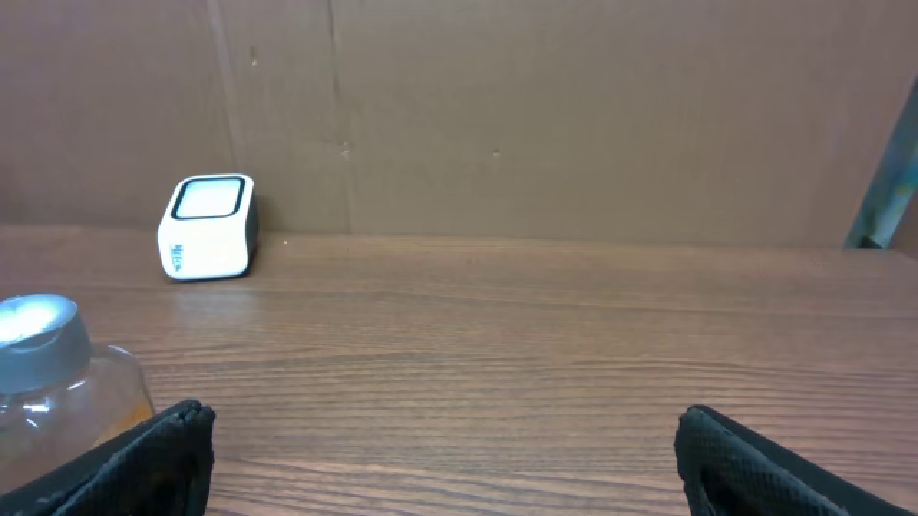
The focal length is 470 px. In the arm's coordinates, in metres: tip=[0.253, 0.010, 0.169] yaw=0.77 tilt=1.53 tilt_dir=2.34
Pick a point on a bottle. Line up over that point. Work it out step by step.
Bottle: at (75, 399)
Where the gripper would land: below the image
Offset right in the image ~ -0.144 m
Offset up in the image ~ 0.061 m
Image right, in the arm's axes = (cos(yaw), sin(yaw)) = (cos(0.77), sin(0.77)) = (0.718, 0.696)
Image up, in the arm's axes = (-sin(yaw), cos(yaw)) = (-0.696, 0.718)
Move = offset right * image right + offset up * image up = -0.144 * (0.718, 0.696) + 0.061 * (-0.696, 0.718) = (-0.146, -0.056) m
New position = tip + move = (0.253, 0.010) + (-0.146, -0.056) = (0.107, -0.046) m
Distance to move = sqrt((-0.146)**2 + (-0.056)**2) = 0.156 m
Lined up to begin with (within 0.02 m)? 0.156 >= 0.02, so no
